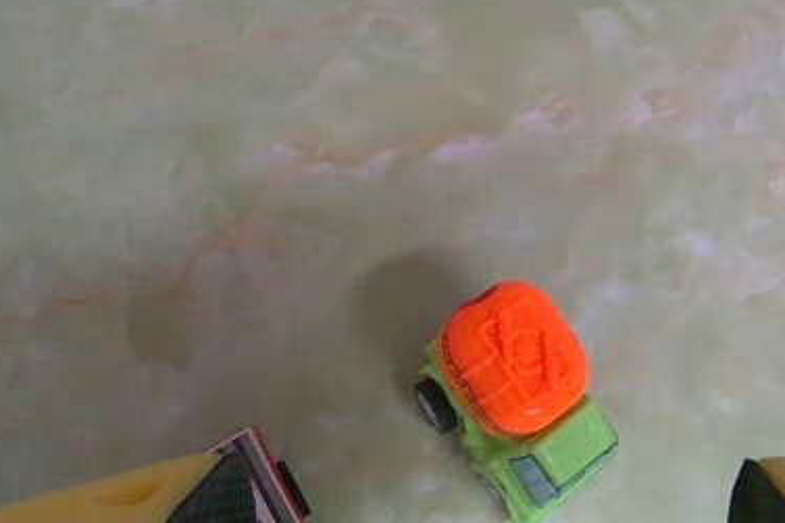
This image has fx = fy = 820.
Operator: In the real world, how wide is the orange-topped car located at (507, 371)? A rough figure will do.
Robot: 4 cm
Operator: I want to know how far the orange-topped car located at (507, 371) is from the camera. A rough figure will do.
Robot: 16 cm
